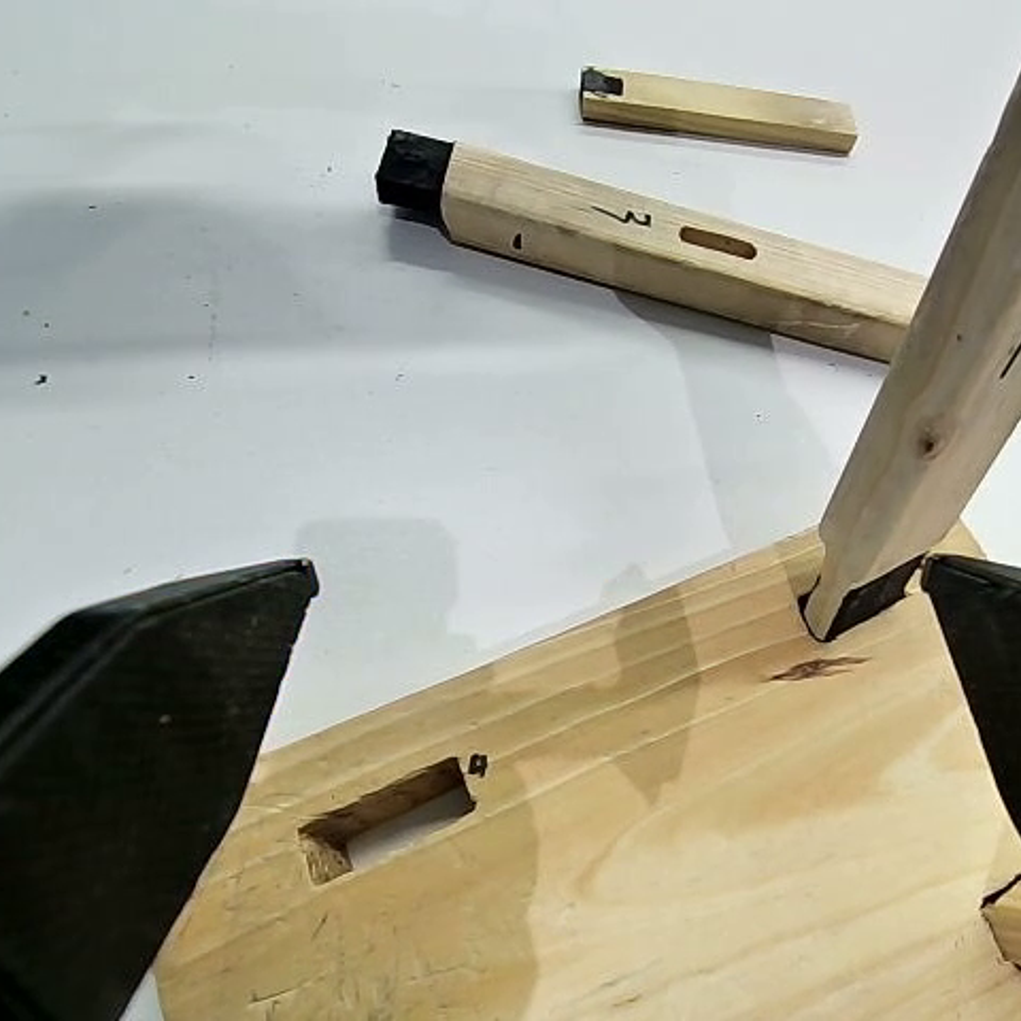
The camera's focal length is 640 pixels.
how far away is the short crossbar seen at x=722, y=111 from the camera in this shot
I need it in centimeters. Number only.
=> 30.2
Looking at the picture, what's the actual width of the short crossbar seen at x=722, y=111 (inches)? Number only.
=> 1.0
